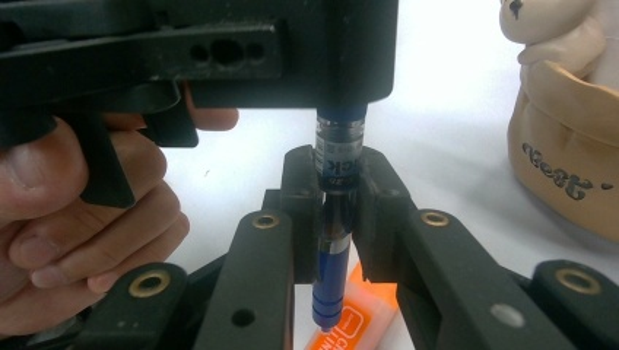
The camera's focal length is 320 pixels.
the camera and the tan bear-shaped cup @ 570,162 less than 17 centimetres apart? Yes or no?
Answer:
Yes.
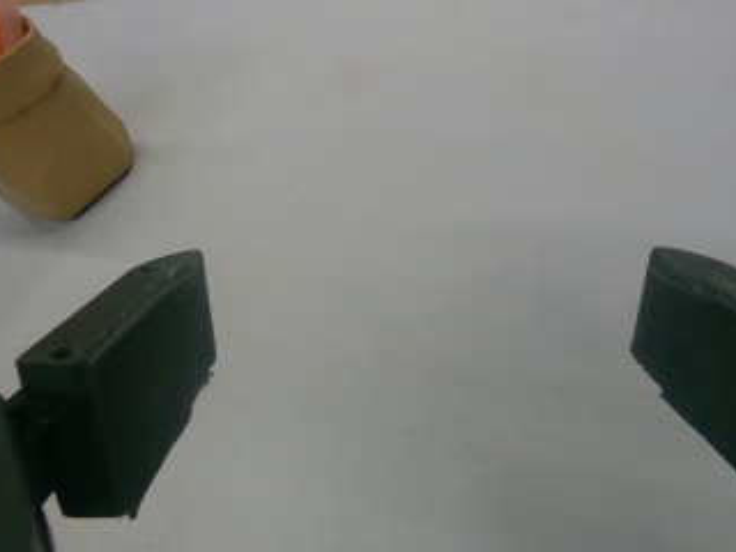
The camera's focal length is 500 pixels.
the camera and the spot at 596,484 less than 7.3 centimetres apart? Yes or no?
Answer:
No.
